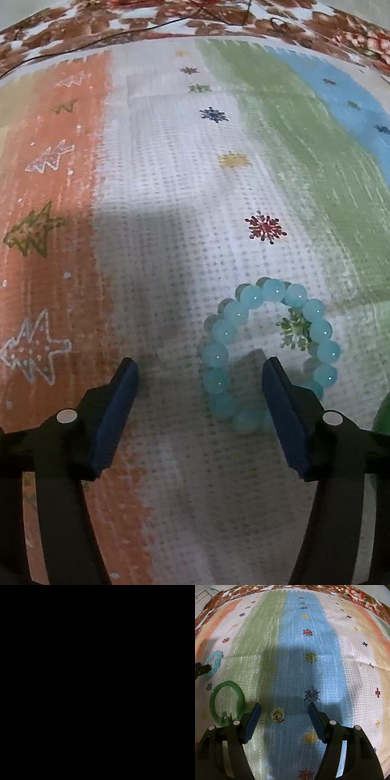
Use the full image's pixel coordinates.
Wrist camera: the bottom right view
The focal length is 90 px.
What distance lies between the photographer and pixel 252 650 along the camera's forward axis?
0.152 m

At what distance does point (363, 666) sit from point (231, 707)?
0.799 ft

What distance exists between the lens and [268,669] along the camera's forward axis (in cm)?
13.8

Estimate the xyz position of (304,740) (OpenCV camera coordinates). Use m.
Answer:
(0.017, 0.075, 0.104)

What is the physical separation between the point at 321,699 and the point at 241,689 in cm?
11.9

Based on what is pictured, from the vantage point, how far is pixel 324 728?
71 mm

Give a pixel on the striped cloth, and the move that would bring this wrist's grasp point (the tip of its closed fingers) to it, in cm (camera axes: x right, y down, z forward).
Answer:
(300, 652), offset (2.2, -8.5, 1.8)

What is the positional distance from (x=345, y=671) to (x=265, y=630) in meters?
0.176

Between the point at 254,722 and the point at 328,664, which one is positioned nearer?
the point at 254,722

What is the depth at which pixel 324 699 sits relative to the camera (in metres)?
0.122

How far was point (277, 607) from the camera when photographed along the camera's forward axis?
0.670 feet

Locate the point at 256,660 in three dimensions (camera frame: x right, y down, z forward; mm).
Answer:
(-59, -37, 144)

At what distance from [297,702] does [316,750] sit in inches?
2.92

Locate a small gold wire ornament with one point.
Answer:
[278,714]

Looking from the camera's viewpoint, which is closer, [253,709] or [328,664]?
[253,709]

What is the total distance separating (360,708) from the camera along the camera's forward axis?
0.113 m

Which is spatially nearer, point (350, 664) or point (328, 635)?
point (350, 664)

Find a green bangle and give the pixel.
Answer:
[226, 703]

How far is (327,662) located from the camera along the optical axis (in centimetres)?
13.9

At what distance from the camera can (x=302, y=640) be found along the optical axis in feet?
0.509
